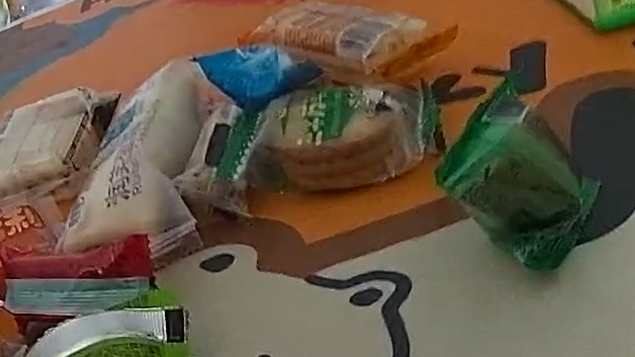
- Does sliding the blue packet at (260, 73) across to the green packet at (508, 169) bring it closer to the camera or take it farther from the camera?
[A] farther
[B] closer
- [B] closer
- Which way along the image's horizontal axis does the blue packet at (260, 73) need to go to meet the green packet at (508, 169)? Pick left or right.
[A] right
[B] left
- [A] right
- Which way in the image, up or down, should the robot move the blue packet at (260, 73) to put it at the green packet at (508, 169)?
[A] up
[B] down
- [B] down
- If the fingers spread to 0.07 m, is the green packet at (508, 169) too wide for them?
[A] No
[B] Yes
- [A] No
